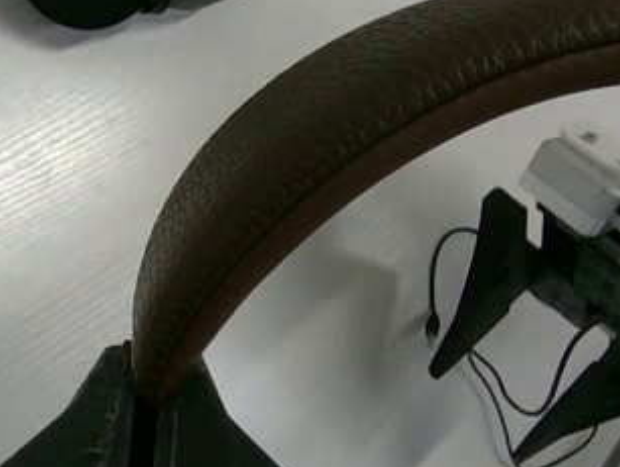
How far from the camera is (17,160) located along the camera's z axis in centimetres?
34.1

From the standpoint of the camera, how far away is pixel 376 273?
1.604 ft

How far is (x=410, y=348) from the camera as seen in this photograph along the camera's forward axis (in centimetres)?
50.3

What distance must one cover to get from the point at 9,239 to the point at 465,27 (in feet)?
0.896

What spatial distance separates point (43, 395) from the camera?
1.102 feet

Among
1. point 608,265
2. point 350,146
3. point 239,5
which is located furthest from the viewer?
point 239,5

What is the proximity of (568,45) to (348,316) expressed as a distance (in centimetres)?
37.0

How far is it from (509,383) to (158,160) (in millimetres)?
310

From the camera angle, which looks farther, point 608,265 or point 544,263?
point 544,263

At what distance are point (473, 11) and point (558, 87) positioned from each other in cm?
1.5

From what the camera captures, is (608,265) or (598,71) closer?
(598,71)

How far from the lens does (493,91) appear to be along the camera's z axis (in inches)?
4.15

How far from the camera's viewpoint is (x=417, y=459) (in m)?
0.496

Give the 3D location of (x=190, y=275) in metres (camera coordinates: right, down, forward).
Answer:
(-0.016, 0.006, 0.107)

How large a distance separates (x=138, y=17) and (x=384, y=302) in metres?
0.222

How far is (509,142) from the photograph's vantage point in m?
0.599

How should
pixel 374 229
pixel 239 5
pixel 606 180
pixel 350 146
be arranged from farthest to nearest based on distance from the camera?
1. pixel 374 229
2. pixel 239 5
3. pixel 606 180
4. pixel 350 146

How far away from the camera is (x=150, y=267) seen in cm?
11.8

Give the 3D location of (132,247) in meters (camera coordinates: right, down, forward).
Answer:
(-0.086, 0.007, 0.376)

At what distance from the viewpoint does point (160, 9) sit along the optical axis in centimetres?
36.5

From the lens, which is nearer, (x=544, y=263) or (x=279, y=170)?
(x=279, y=170)

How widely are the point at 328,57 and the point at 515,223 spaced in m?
0.328

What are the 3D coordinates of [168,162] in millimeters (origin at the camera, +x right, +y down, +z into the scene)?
(-72, -36, 396)
